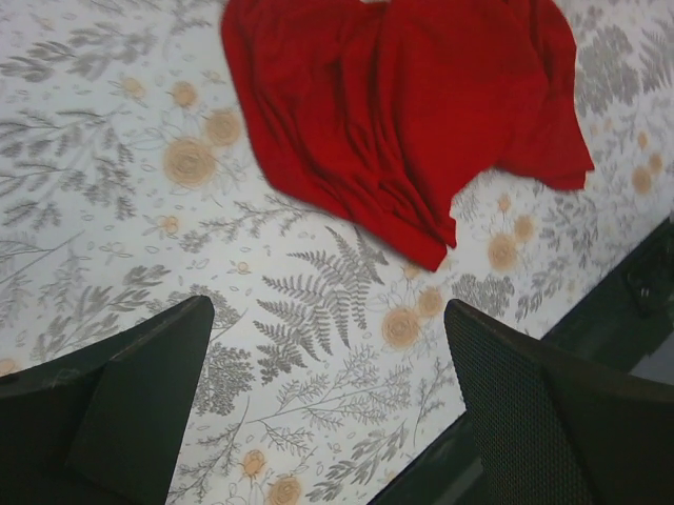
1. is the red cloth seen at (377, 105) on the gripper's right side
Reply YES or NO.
YES
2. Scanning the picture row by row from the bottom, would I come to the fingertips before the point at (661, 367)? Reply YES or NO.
NO
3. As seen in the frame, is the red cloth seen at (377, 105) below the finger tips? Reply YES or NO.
NO
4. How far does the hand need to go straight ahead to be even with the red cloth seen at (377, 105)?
approximately 25.2 cm
